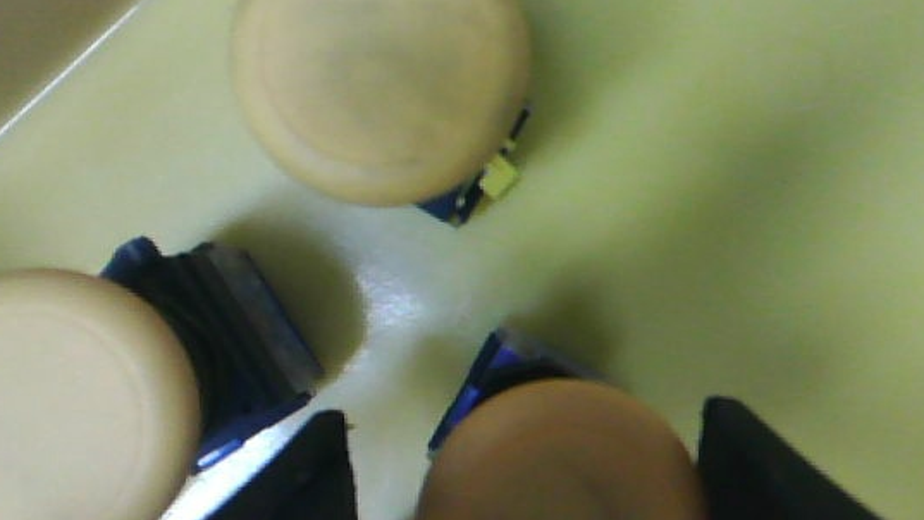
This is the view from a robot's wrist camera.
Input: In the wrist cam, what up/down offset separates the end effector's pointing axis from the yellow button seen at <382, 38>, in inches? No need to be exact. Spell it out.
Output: up by two inches
